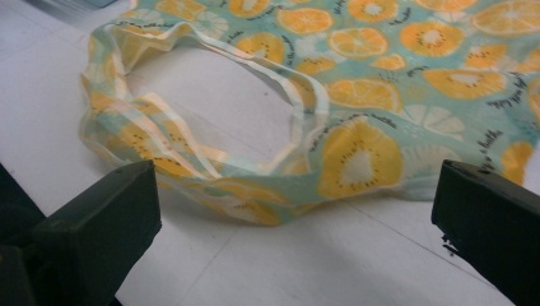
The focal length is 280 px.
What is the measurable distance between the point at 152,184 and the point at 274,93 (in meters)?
0.141

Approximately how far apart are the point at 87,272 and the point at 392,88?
0.193m

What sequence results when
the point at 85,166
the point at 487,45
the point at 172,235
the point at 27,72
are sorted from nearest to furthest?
1. the point at 172,235
2. the point at 85,166
3. the point at 487,45
4. the point at 27,72

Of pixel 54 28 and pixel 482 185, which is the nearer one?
pixel 482 185

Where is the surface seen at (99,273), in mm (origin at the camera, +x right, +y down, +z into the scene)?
(-37, 27, 60)

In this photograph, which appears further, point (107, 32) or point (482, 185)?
point (107, 32)

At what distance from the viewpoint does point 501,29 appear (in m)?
0.217

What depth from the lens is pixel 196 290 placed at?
0.451ft

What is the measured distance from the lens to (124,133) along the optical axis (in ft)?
0.472

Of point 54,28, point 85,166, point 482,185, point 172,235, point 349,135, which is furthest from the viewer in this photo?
point 54,28

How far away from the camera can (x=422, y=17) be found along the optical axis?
0.244 metres

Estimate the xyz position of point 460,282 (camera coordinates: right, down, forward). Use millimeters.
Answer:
(90, 61, 129)

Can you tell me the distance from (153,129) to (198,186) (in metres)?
0.042

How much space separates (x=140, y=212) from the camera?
3.06 inches

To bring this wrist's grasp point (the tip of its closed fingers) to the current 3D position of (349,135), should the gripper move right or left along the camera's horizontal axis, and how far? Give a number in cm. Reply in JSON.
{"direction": "right", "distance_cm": 3.0}

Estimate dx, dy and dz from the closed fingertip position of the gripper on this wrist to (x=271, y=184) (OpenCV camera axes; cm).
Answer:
(-0.8, 0.8, 1.8)

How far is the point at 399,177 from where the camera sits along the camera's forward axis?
0.139 m

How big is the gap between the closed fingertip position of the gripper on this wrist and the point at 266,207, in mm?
35

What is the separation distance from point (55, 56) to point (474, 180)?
341mm

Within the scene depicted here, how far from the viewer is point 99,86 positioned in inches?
8.20

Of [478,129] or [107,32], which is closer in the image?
[478,129]

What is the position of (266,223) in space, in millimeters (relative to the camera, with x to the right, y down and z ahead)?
(-1, 38, 149)

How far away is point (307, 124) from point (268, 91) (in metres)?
0.049

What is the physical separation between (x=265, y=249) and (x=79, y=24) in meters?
0.317

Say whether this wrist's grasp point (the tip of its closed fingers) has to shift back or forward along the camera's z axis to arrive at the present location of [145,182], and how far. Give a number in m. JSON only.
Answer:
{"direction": "back", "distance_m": 0.031}

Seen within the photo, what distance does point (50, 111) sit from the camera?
22.2cm

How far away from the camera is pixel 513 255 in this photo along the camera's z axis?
0.065m
